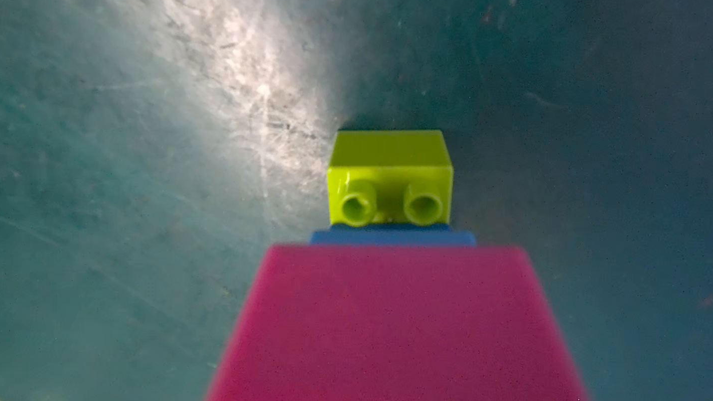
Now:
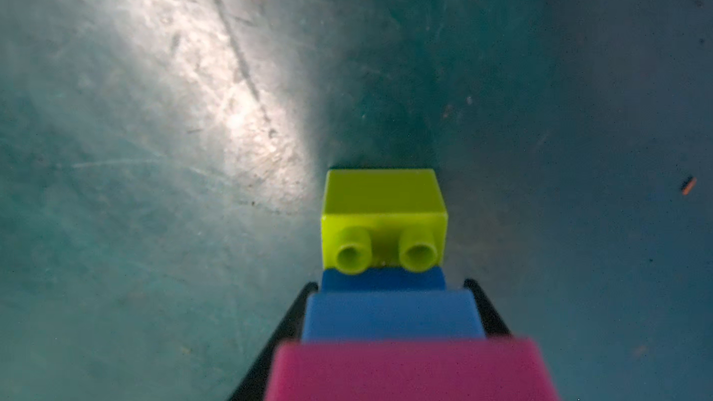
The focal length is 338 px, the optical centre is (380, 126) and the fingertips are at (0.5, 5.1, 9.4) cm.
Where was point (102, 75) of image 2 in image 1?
out of view
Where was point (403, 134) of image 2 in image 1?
[441, 42]
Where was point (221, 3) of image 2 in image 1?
out of view
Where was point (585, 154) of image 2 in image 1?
[643, 63]
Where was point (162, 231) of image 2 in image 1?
[199, 158]
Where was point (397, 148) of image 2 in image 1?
[436, 59]
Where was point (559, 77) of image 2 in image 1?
out of view
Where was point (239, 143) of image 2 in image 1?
[273, 58]
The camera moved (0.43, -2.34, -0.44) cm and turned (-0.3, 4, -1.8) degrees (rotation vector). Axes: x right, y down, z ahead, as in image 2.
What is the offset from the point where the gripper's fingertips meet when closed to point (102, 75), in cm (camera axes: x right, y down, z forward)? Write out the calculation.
Same point in image 1: out of view, so can't triangulate
Depth by eye ≈ 8.4 cm
Right of the camera = (x - centre x) * depth / focal length = (102 - 380) * 8.4 / 338 = -6.9 cm
Down from the camera = (y - centre y) * depth / focal length = (75 - 126) * 8.4 / 338 = -1.3 cm
From the fingertips = (right, down, depth) - fingertips = (-6.9, -1.3, 8.4) - (0.5, 5.1, 9.4) = (-7.4, -6.4, -1.0) cm
Would closing now pinch that exact spot? no
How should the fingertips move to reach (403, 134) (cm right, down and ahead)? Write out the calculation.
Same point in image 1: (441, 42)
Lens distortion: small
With the camera's turn undone = (441, 42) rotated by (0.3, -4, 1.8) degrees = (420, 43)
Shift in y = 43 - 134 = -91 px
Pixels from centre = 43 - 126 = -83 px
Depth = (focal length * move down - pixels from centre * move ahead) / shift = (338 * (-2.34) - (-83) * (-0.44)) / (-91) = (-790.92 - 36.52) / (-91) = -827.44 / (-91) = 9.1 cm
Right of the camera = (x - centre x) * depth / focal length = (403 - 380) * 9.1 / 338 = 0.6 cm
Down from the camera = (y - centre y) * depth / focal length = (134 - 126) * 9.1 / 338 = 0.2 cm
From the fingertips = (right, down, depth) - fingertips = (0.6, 0.2, 9.1) - (0.5, 5.1, 9.4) = (0.1, -4.9, -0.3) cm
Would closing now pinch that exact spot? no
